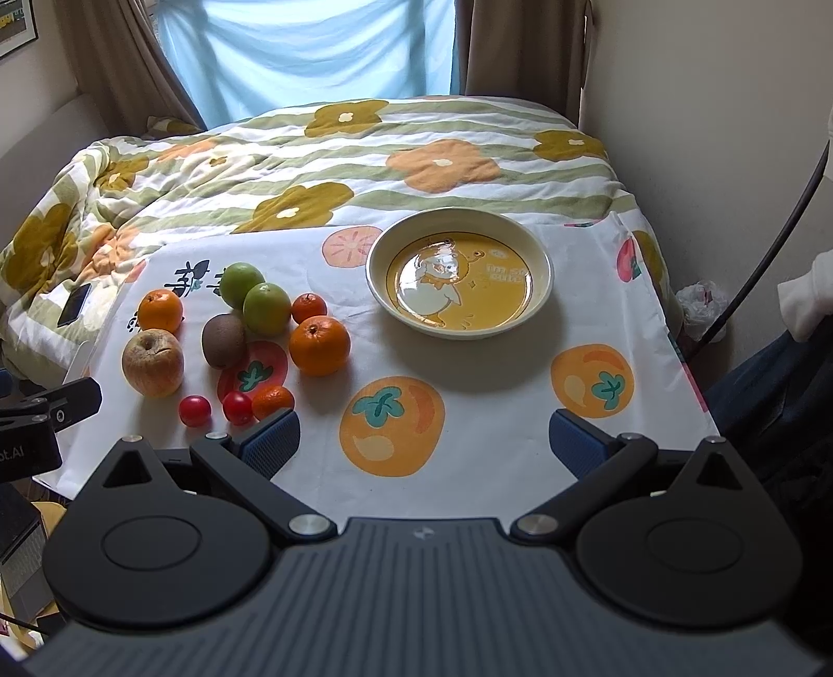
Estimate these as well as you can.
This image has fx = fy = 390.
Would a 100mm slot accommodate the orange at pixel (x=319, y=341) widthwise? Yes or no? yes
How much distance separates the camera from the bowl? I'd say 436mm.
